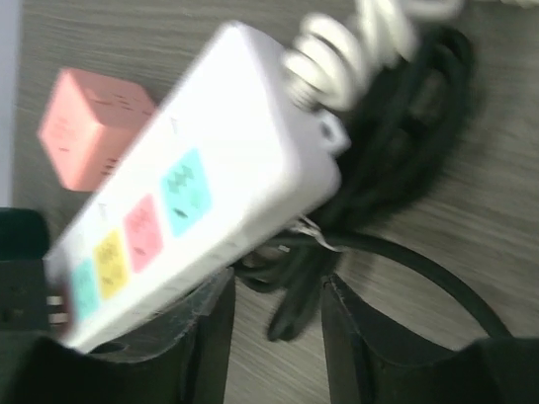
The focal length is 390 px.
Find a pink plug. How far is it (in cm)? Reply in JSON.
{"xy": [96, 114], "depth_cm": 23.7}
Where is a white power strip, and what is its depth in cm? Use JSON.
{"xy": [229, 161], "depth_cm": 15.6}
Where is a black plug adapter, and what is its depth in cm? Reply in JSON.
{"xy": [6, 291], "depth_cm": 23.8}
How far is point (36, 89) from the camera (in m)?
0.41
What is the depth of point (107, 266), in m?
0.23
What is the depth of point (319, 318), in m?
0.22
